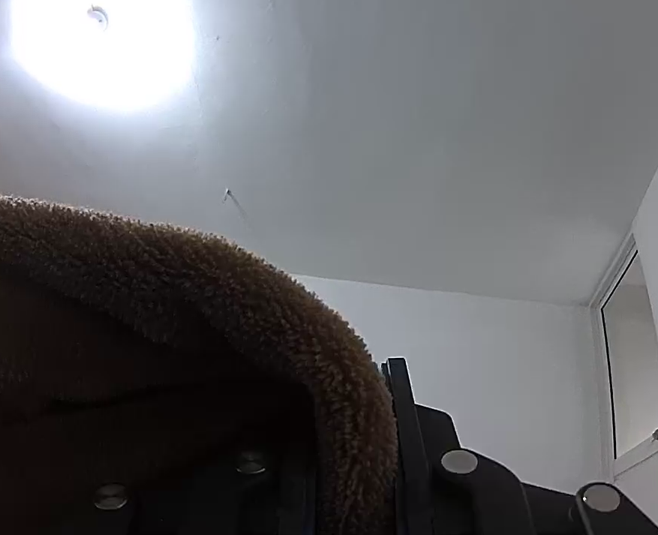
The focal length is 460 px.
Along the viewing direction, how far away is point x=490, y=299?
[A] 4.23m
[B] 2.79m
B
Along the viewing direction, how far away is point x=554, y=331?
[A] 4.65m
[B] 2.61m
B
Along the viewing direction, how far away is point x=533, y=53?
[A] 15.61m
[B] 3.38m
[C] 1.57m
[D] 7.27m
C
